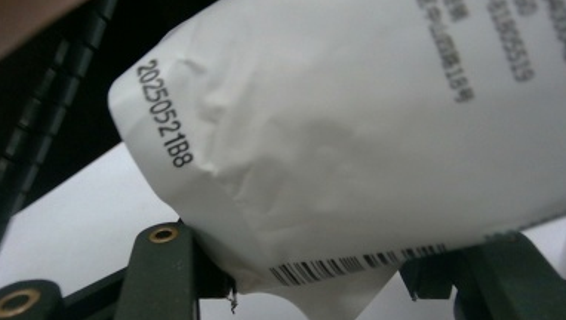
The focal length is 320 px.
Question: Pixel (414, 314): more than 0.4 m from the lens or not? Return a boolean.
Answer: false

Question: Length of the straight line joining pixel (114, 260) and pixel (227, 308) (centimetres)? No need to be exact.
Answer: 11 cm

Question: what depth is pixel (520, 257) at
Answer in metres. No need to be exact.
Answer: 0.06 m

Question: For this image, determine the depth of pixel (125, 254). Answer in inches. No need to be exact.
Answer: 9 in

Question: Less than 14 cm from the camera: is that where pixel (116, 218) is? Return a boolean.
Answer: false

